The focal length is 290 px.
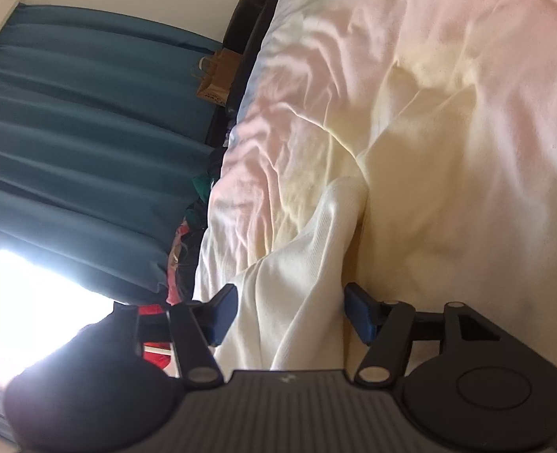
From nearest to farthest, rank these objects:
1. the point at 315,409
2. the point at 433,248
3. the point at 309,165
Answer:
the point at 315,409 → the point at 433,248 → the point at 309,165

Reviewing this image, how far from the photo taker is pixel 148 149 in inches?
56.92

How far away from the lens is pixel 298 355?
124mm

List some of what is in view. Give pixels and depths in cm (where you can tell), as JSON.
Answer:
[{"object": "bed sheet", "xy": [462, 133], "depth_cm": 12.0}, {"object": "curtain", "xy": [68, 133], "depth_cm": 126.2}, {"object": "trousers", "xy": [305, 291]}]

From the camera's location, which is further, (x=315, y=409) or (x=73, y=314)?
(x=73, y=314)

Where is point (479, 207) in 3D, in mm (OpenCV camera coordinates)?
(87, -8, 106)

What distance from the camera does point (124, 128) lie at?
137.8 cm

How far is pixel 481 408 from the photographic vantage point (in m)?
0.039

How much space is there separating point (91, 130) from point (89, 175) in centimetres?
25.6

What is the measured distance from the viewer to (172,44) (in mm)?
1466

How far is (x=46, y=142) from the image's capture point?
3.980ft

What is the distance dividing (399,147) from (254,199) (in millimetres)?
233

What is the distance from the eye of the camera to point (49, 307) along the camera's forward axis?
1.399 meters

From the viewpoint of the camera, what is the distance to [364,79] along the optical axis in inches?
8.56

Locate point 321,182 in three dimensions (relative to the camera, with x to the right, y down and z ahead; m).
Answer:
(0.035, -0.036, 0.240)

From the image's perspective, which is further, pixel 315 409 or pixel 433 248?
pixel 433 248

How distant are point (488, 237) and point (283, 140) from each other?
259 millimetres
